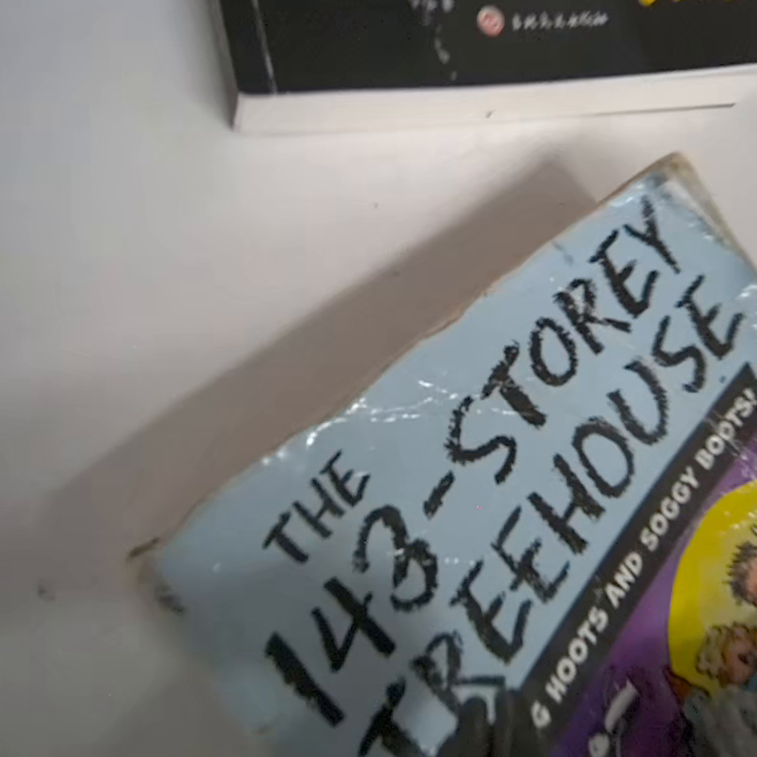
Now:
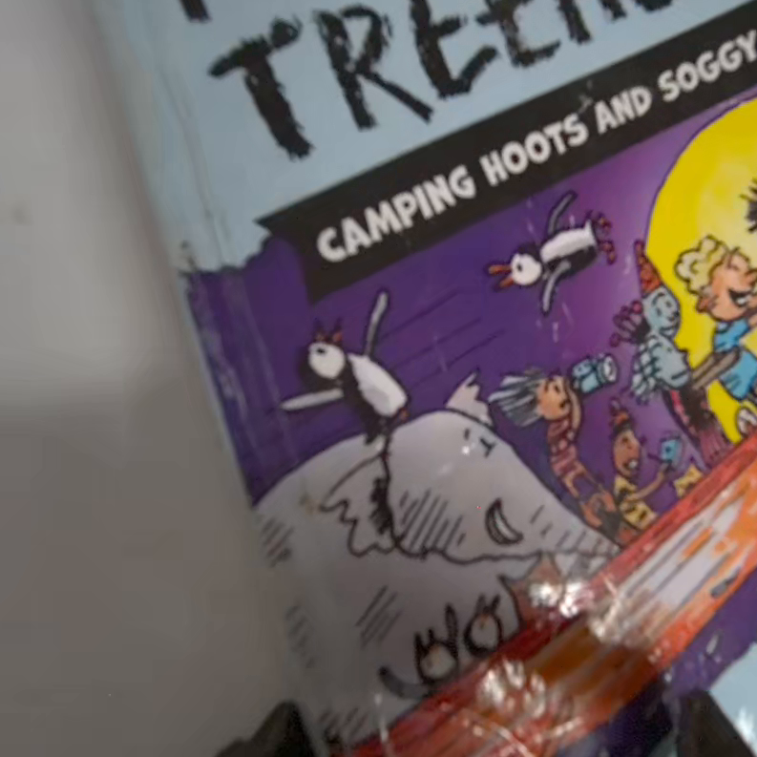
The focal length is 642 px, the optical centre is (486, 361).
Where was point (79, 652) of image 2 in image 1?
out of view
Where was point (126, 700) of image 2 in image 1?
out of view
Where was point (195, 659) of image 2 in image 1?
out of view
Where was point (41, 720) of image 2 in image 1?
out of view
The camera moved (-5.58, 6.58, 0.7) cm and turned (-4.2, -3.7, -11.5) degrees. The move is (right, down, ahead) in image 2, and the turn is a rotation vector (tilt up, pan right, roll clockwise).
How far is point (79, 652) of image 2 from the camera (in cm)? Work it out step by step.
In image 1: out of view, so can't triangulate
Depth ~ 9.1 cm
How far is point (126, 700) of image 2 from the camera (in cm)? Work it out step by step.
In image 1: out of view, so can't triangulate
Depth ~ 9.3 cm
